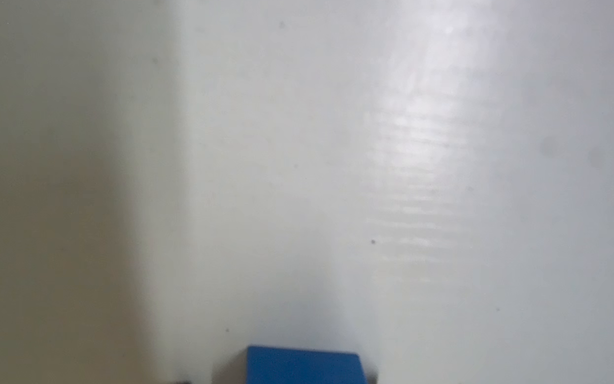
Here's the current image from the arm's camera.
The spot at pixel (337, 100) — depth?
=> 6.6 cm, roughly.
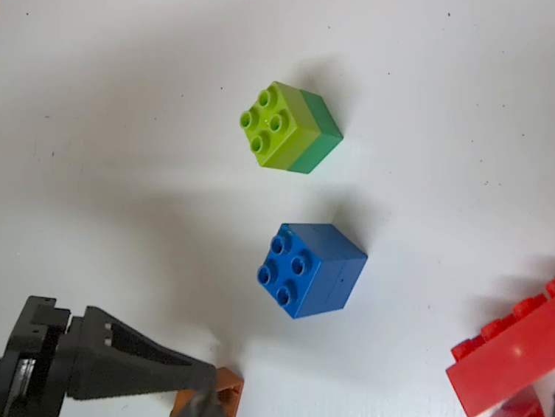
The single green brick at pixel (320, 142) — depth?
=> 27.1 cm, roughly.
